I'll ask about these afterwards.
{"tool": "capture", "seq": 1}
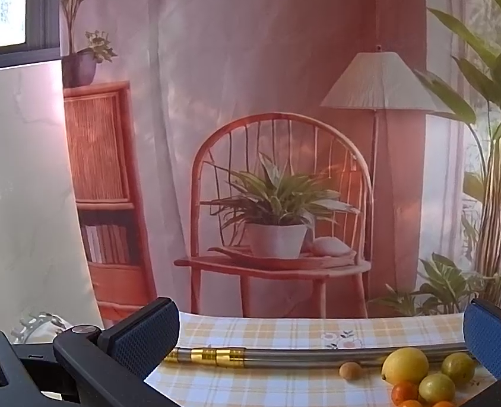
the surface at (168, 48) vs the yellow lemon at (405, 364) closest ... the yellow lemon at (405, 364)
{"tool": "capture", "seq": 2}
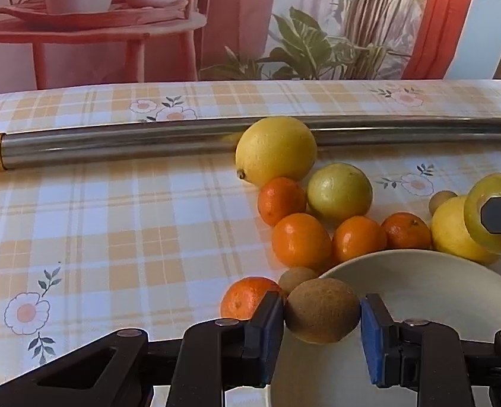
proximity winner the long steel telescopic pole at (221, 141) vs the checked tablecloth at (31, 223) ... the checked tablecloth
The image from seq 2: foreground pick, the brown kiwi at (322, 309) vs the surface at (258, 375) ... the surface at (258, 375)
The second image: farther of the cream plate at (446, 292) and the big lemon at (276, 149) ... the big lemon
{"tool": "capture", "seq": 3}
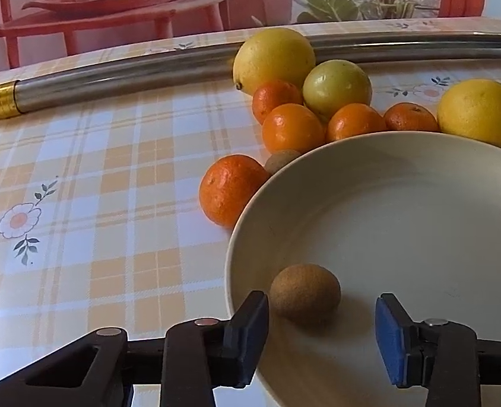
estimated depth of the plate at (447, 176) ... 9.4 inches
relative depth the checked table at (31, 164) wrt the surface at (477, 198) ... 2.6 inches
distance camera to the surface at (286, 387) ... 5.8 inches
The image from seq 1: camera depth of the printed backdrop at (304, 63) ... 34.5 inches
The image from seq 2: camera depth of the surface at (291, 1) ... 27.7 inches
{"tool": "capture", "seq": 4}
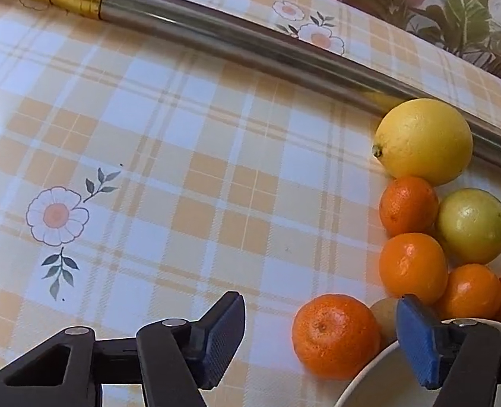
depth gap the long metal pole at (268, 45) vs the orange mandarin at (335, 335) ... 3.5 inches
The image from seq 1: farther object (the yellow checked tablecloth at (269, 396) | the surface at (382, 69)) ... the surface at (382, 69)
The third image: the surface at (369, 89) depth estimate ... 11.0 inches
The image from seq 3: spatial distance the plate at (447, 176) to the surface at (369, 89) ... 3.2 inches
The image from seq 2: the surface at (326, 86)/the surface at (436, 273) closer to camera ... the surface at (436, 273)
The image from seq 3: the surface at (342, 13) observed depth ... 29.4 inches
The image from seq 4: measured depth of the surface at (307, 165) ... 10.1 inches
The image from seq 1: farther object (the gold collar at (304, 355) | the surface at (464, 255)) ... the surface at (464, 255)
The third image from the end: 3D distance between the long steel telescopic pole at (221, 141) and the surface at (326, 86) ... 7.5 inches
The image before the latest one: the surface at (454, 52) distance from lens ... 14.5 inches
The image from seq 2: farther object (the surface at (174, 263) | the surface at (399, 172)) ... the surface at (399, 172)
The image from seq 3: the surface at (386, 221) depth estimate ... 8.8 inches
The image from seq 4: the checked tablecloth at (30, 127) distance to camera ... 8.5 inches
